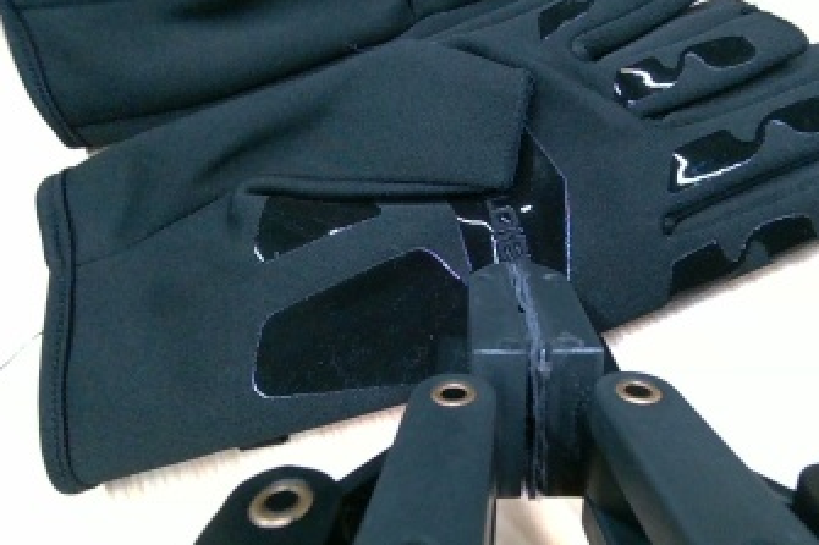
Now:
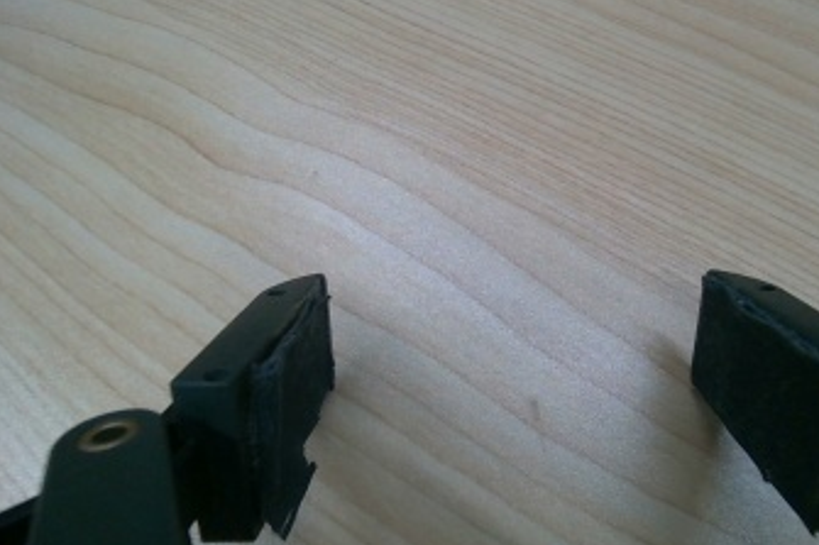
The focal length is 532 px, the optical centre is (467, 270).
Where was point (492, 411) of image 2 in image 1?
out of view
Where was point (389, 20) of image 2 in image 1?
out of view
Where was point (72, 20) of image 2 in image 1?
out of view
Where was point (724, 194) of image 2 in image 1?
out of view
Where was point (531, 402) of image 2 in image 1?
out of view
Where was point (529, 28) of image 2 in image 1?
out of view
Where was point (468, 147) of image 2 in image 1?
out of view
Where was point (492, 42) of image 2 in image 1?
out of view
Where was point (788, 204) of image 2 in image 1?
out of view
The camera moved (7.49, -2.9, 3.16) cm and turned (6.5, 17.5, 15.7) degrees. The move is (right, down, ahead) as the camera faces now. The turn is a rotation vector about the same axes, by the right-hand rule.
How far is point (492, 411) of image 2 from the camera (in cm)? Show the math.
Same point in image 1: out of view, so can't triangulate
Depth ≈ 10.1 cm
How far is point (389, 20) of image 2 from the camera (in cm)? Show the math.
Same point in image 1: out of view, so can't triangulate
Depth ≈ 15.7 cm
